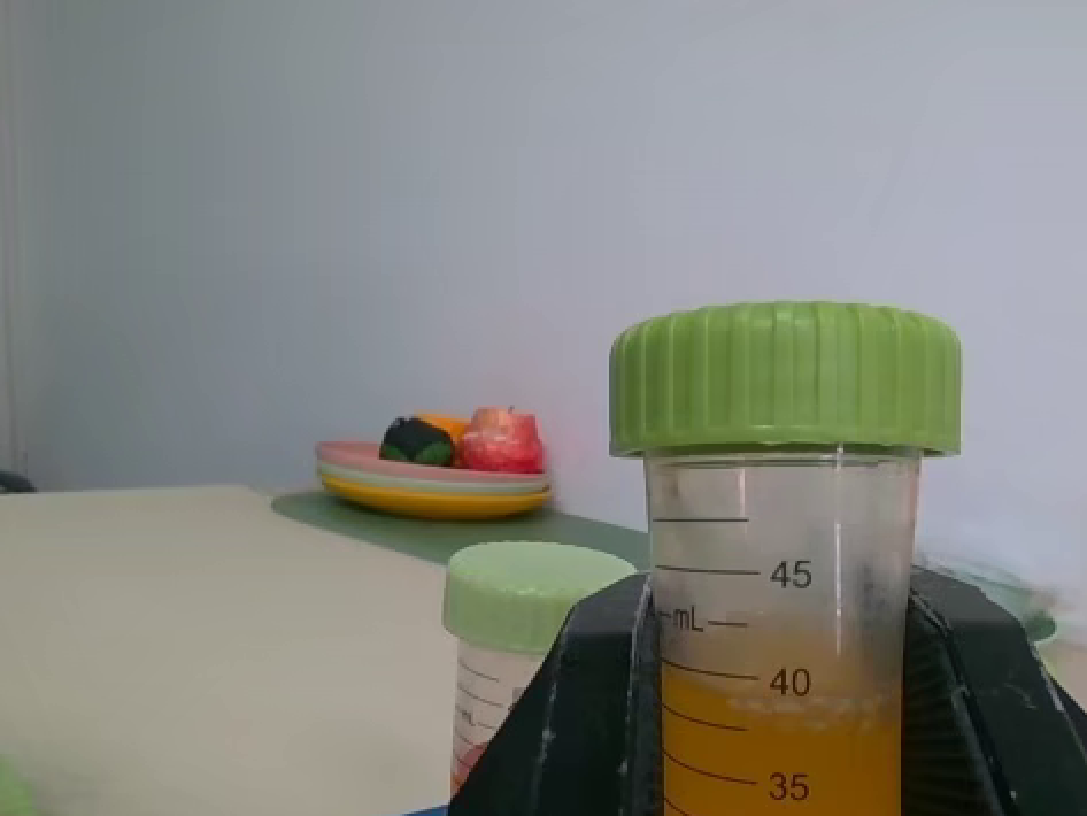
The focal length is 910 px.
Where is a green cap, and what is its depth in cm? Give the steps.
Location: (752, 373)
Opposite edges: (612, 378), (959, 376)
Apparent size = √((959 − 612)² + (378 − 376)²) = 347 px
True size ≈ 3.2 cm
Distance = focal length × true size / apparent size = 910 × 3.2 / 347 = 8.4 cm
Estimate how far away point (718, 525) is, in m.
0.083
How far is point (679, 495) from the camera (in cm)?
8.5
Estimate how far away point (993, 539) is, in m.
0.618
